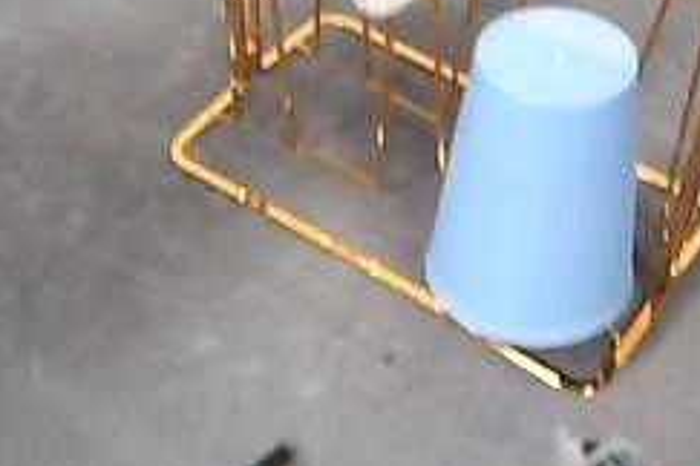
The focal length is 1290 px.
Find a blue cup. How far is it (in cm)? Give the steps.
Position in the image: (528, 266)
Endpoints: (512, 343), (589, 15)
Apparent span = sqrt((589 - 512)**2 + (343 - 15)**2) = 337 px
Actual span ~ 12.4 cm
Distance from the camera = focal length * actual span / apparent span = 1290 * 12.4 / 337 = 47.5 cm
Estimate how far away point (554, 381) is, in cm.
52.7
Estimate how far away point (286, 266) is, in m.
0.56
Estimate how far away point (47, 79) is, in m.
0.61
